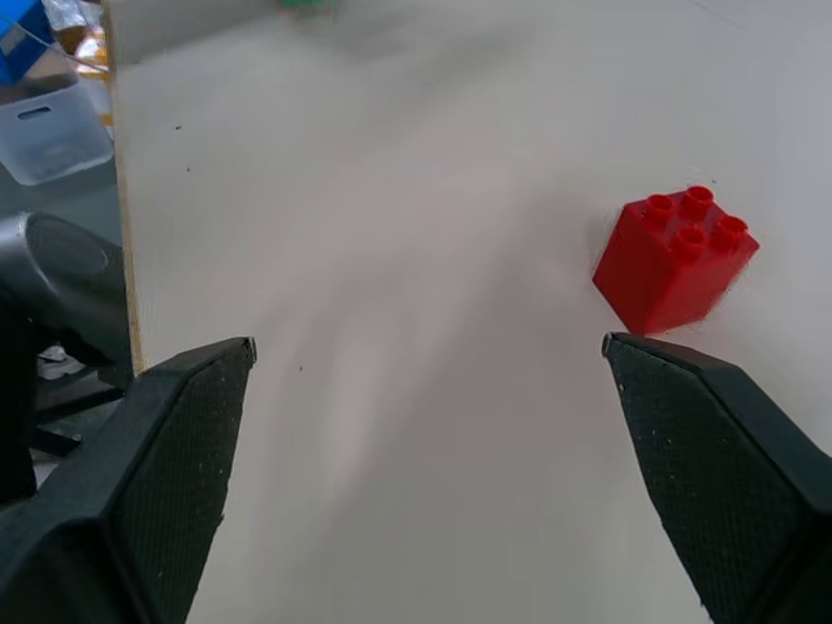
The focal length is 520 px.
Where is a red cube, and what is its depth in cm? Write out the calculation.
Pixel: (674, 261)
Edges: (616, 313), (717, 204)
Size in the image = √((717 - 616)² + (313 - 204)²) = 149 px
True size ≈ 4.8 cm
Depth = focal length × true size / size in the image = 520 × 4.8 / 149 = 16.8 cm
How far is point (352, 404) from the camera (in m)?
0.164
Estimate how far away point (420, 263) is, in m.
0.203
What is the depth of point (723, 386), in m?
0.072
